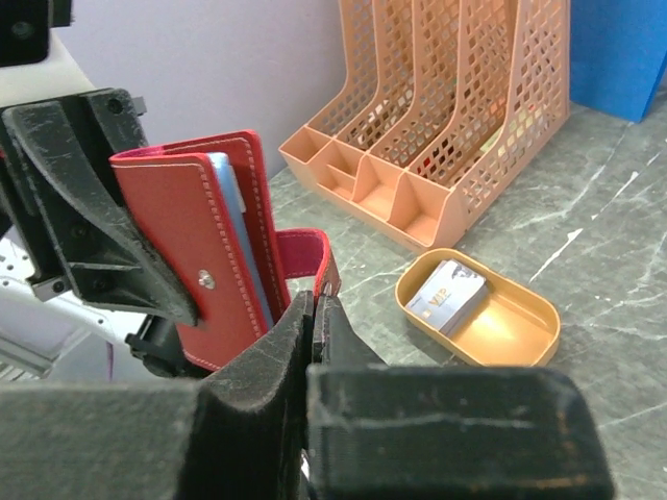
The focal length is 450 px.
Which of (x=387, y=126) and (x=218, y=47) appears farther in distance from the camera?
(x=387, y=126)

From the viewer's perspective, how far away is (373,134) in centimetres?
77.8

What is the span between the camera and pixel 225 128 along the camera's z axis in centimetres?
79.8

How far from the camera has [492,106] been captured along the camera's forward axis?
2.243 feet

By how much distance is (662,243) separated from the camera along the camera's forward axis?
0.515 meters

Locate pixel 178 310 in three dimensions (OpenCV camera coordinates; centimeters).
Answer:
(-7.0, 2.7, 20.4)

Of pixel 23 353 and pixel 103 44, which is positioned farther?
pixel 23 353

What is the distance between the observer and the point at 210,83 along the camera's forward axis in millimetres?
746

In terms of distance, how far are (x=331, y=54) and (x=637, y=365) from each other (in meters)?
0.699

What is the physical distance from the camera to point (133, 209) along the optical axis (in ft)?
0.650

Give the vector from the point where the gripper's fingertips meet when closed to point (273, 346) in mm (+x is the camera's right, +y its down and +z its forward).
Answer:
(-8, 3, -52)

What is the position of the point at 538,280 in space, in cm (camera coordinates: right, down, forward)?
(24.9, 3.7, 54.6)

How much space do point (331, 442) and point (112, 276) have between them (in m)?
0.237

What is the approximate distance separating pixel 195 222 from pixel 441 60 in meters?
0.629

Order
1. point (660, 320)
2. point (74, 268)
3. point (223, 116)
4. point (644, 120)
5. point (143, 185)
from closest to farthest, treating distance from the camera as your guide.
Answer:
point (143, 185) < point (74, 268) < point (660, 320) < point (644, 120) < point (223, 116)

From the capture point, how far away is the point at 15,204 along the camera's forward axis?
0.717 feet

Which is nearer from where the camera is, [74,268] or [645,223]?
[74,268]

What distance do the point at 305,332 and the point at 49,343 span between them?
85.8 centimetres

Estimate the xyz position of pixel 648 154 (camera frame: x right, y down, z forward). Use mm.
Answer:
(419, -127, 591)

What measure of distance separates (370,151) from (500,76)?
0.224 meters

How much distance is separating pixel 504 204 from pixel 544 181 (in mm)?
64

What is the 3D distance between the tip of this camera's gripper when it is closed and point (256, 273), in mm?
36

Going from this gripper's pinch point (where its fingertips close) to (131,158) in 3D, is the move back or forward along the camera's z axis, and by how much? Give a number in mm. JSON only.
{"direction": "forward", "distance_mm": 32}

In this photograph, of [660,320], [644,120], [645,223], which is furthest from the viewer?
[644,120]

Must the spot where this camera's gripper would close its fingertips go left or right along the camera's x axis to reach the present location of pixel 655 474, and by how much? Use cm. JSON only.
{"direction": "right", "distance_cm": 29.1}

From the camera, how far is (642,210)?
1.794ft

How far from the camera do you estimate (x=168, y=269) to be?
203 millimetres
